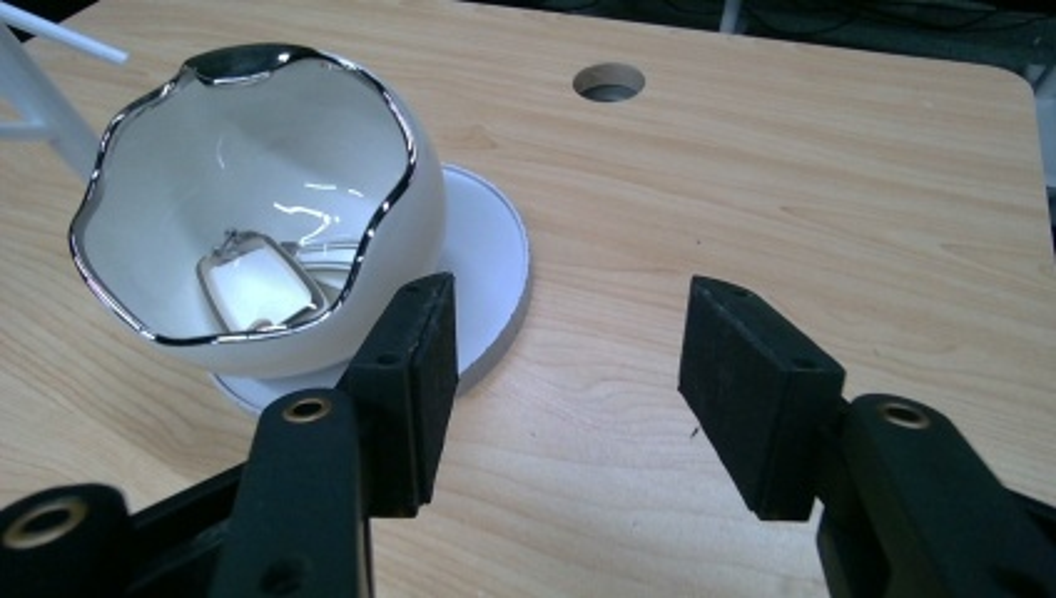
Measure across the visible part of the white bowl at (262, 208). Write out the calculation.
Physical span ≈ 12.5 cm
Edges: (138, 330), (383, 86)
Span in pixels = √((383 - 138)² + (330 - 86)²) = 346 px
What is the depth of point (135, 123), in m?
0.212
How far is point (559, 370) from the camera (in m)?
0.244
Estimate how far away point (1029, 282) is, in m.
0.249
